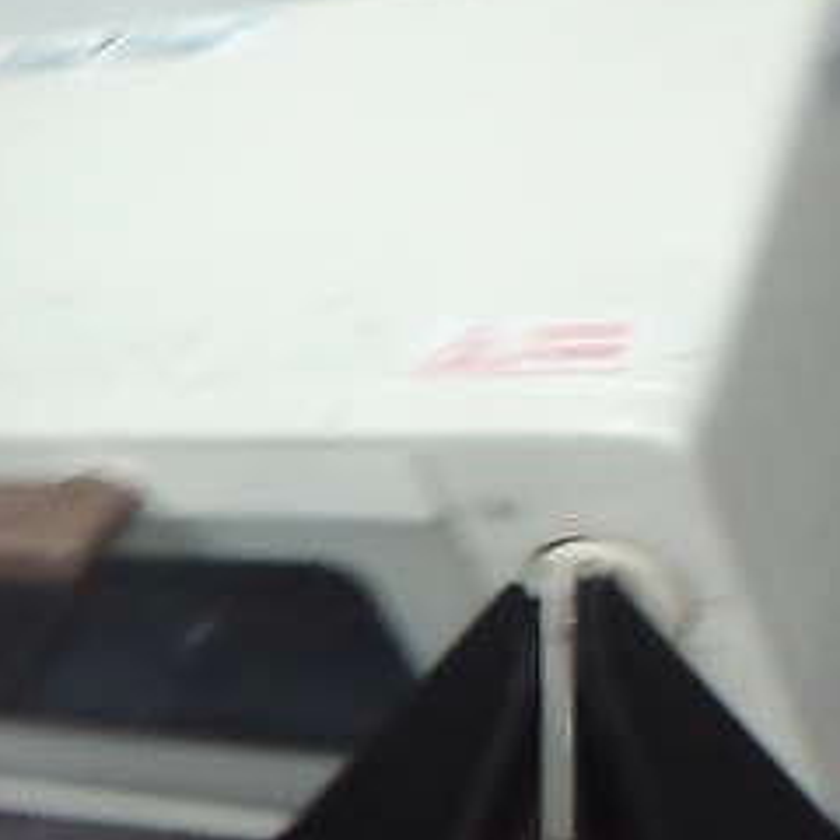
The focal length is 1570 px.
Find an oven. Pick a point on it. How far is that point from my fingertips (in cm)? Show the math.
Where the fingertips would meet: pixel (562, 633), depth ≈ 12.3 cm
Oven: pixel (351, 330), depth ≈ 36.7 cm
Ahead = object depth − fingertip depth = 36.7 − 12.3 = 24.4 cm
Right of the fingertips ≈ -4.7 cm
Down from the fingertips ≈ -1.2 cm
Distance = √(ahead² + right² + down²) = √(24.4² + (-4.7)² + (-1.2)²) = 24.9 cm
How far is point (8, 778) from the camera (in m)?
0.527
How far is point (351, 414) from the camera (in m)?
0.343
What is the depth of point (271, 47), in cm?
49.9
